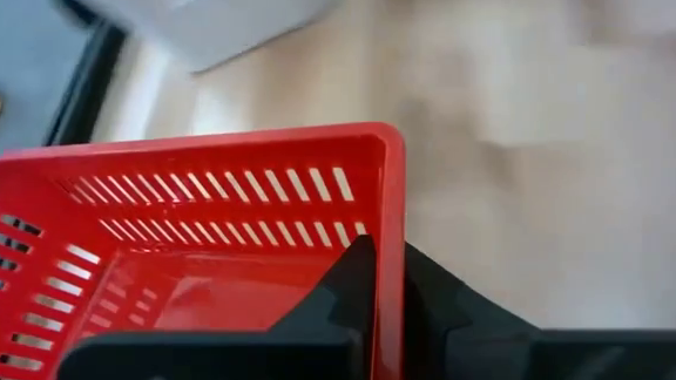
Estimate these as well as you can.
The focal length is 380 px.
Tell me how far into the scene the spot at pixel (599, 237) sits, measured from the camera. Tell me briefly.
Its depth is about 130 millimeters.
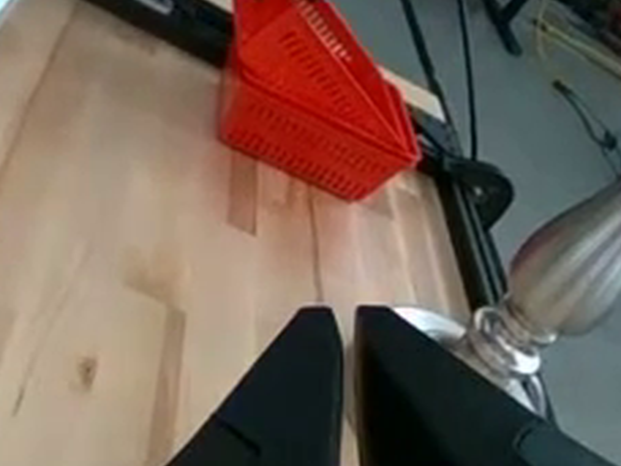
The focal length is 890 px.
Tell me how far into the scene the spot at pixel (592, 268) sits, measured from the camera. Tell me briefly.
Its depth is about 458 millimeters.
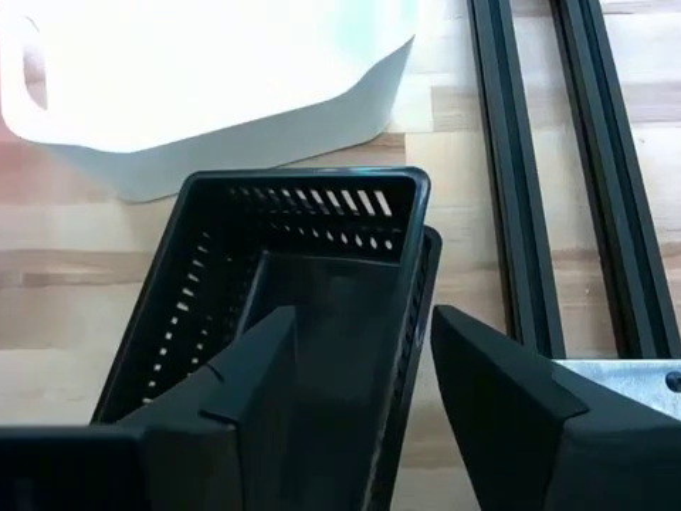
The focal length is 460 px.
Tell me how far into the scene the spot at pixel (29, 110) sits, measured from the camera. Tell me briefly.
Its depth is about 217 millimeters.
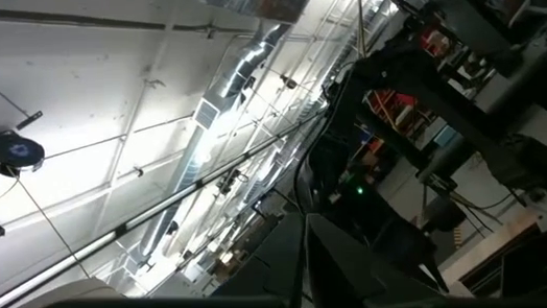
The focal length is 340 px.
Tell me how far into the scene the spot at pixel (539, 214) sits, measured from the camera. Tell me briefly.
Its depth is about 618 millimeters.
